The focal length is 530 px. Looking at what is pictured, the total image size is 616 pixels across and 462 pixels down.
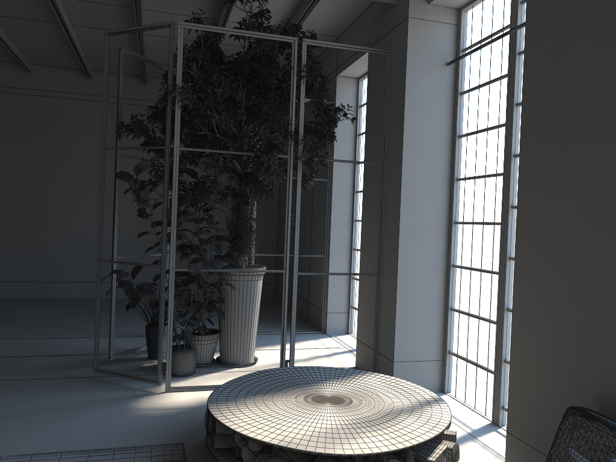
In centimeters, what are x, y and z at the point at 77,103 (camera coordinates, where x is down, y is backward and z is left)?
(-241, -1005, 434)

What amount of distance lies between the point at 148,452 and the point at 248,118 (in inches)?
147

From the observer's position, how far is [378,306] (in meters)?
5.48

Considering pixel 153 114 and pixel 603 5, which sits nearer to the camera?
pixel 603 5

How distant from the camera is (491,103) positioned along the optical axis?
15.5ft

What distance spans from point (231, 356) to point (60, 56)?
6.52 meters

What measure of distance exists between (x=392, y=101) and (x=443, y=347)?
2503 mm

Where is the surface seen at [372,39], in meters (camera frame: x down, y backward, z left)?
(-2.13, -5.92, -0.72)

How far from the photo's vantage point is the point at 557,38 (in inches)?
124

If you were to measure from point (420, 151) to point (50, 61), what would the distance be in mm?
7548

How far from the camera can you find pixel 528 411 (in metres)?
3.28

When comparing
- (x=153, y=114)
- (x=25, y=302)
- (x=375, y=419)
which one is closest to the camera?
(x=375, y=419)

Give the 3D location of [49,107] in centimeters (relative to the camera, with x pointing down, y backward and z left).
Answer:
(-229, -992, 481)

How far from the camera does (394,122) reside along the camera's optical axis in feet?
17.3

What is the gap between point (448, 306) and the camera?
522cm

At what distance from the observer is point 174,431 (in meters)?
4.03

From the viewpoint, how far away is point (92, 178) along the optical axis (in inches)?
400

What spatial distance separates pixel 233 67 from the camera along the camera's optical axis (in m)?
5.47

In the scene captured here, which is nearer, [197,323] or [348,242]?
[197,323]

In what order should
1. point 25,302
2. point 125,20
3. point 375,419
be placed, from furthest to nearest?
point 25,302 → point 125,20 → point 375,419

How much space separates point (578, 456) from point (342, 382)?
199 centimetres

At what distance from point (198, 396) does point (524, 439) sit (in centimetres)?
281

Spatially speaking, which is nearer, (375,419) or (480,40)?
(375,419)
